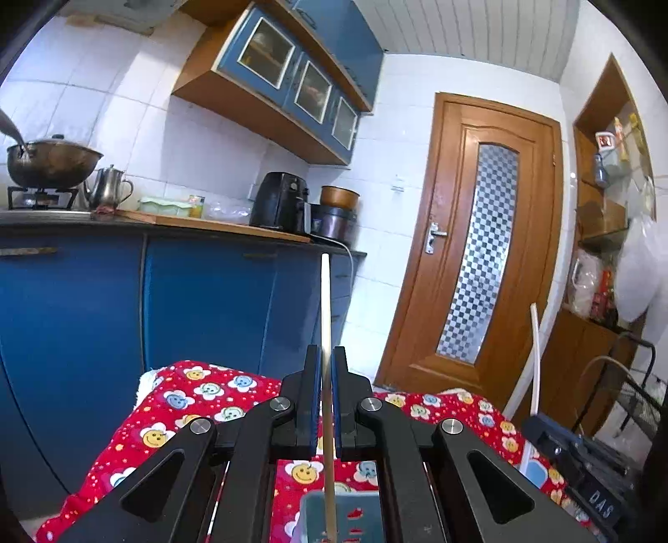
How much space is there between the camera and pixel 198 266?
1.887 ft

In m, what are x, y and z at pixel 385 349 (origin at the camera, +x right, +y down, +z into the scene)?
(0.345, 0.381, 1.505)

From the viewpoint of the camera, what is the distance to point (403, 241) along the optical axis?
4.670 ft

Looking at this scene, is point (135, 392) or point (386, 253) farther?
point (386, 253)

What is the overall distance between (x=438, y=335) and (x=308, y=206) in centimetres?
98.6

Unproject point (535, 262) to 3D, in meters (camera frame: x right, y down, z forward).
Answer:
(1.139, -0.131, 1.077)

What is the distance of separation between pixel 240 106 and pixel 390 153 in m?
0.944

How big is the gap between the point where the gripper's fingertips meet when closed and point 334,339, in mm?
1424

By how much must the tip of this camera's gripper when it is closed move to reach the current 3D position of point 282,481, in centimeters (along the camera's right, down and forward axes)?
(-4.5, 15.6, 6.5)

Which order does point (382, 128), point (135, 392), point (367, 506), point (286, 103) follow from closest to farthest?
point (367, 506) → point (135, 392) → point (286, 103) → point (382, 128)

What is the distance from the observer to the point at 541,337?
104.7cm

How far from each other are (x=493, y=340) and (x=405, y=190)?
3.289 feet

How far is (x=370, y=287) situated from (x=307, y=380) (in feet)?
4.798

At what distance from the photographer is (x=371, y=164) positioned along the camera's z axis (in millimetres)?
1469

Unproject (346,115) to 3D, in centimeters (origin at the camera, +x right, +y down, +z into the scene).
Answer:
(10.9, -102.0, 130.1)

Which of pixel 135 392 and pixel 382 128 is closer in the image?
pixel 135 392

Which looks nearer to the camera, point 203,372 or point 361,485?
point 361,485

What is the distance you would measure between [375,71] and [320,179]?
90.8 cm

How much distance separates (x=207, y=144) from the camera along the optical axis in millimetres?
943

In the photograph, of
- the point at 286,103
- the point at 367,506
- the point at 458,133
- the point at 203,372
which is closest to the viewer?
the point at 367,506

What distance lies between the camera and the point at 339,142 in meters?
1.336

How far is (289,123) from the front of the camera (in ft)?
3.290

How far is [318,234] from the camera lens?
135.8 centimetres

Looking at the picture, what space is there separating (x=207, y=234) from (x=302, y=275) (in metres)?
0.510

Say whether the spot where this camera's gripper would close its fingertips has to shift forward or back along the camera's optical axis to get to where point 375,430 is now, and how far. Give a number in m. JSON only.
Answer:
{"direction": "back", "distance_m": 0.059}

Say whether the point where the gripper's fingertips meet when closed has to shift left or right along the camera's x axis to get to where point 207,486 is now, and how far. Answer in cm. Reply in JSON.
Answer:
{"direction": "left", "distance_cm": 3.3}

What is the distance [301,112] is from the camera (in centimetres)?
97.8
